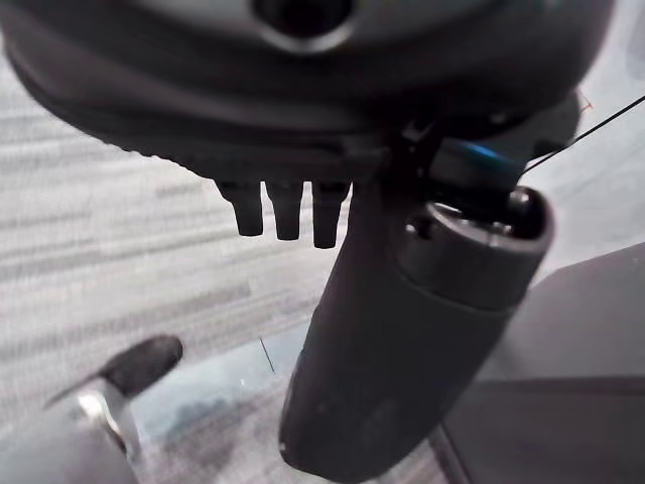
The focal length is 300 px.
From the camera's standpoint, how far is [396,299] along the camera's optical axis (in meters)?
0.07

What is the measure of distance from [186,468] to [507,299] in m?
0.62

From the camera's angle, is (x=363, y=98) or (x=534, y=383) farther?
(x=534, y=383)

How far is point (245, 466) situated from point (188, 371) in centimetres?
19.3

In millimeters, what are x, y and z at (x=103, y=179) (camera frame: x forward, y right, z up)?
(621, -449, 150)

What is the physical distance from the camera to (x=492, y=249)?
0.203 feet

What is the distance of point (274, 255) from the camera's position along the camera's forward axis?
2.327 feet

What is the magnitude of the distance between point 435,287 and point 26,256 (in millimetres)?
712

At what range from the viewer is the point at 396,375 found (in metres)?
0.09

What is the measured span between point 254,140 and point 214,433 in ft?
2.00

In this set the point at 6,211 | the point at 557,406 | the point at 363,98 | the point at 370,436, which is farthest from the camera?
the point at 6,211

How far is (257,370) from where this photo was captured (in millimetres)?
600

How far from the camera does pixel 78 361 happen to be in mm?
503

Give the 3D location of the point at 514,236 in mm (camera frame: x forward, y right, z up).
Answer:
(63, 40, 3)

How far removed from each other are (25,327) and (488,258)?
68.7 centimetres

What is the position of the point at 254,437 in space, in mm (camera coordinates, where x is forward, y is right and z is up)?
(558, -125, -337)

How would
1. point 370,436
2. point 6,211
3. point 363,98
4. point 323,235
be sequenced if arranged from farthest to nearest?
1. point 6,211
2. point 323,235
3. point 370,436
4. point 363,98

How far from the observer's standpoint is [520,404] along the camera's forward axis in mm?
285

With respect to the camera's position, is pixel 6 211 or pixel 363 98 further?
pixel 6 211

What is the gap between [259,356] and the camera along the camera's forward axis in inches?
24.08

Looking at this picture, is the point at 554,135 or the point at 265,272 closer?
the point at 554,135

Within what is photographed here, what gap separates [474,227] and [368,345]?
1.57 inches

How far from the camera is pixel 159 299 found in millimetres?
579
